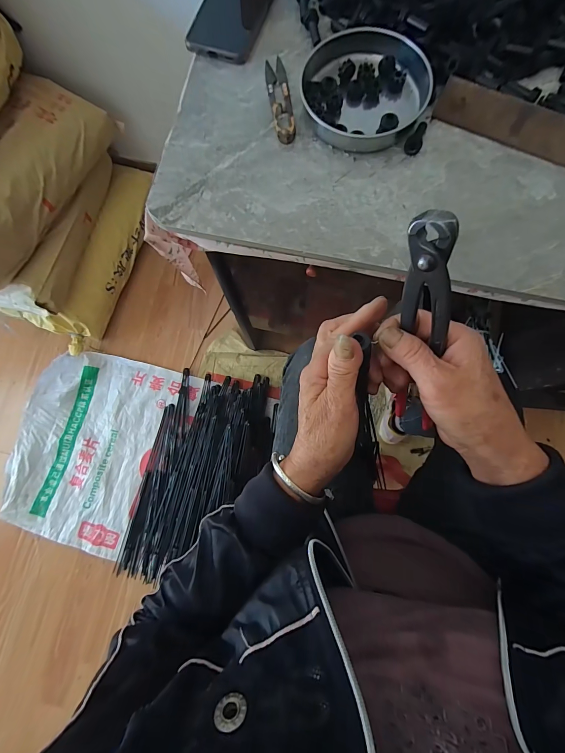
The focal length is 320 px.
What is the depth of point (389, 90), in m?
0.337
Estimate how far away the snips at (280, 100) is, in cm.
36.5
